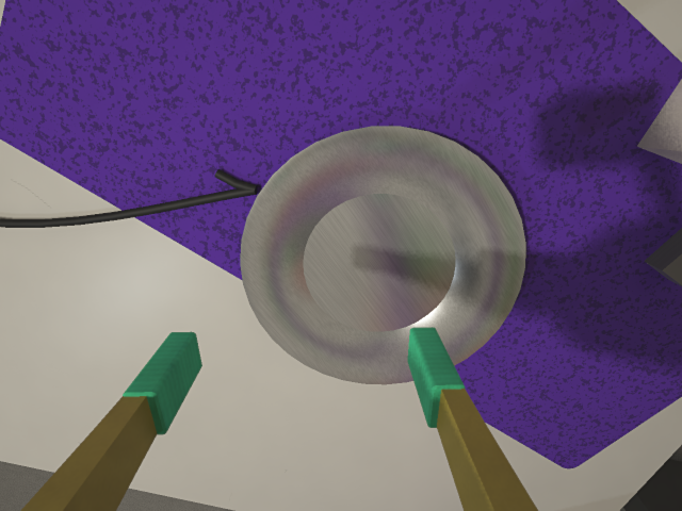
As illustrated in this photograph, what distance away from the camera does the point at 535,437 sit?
0.266 metres

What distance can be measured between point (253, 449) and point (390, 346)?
164 millimetres

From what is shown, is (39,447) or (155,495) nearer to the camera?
(39,447)

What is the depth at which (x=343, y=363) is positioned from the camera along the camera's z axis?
0.761 feet

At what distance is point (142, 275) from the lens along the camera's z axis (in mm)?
229

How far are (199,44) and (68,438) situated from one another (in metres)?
0.342

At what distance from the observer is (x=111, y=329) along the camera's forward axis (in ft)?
0.814

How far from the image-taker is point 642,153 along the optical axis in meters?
0.182

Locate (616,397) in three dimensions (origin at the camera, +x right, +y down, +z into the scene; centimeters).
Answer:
(20.2, 10.4, 24.6)

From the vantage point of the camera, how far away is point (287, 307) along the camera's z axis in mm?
219

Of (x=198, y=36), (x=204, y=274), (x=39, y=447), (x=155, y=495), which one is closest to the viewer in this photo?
(x=198, y=36)

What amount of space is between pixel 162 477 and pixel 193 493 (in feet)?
0.108

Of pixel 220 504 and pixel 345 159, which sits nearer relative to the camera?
pixel 345 159

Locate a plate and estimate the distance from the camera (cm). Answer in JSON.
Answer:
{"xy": [382, 251], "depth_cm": 20.8}

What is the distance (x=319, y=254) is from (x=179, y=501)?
1.774 metres

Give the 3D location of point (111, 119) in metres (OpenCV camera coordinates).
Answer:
(-0.130, -0.077, 0.190)

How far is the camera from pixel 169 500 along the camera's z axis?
1.453 meters

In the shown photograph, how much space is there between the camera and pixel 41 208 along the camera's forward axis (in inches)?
8.42
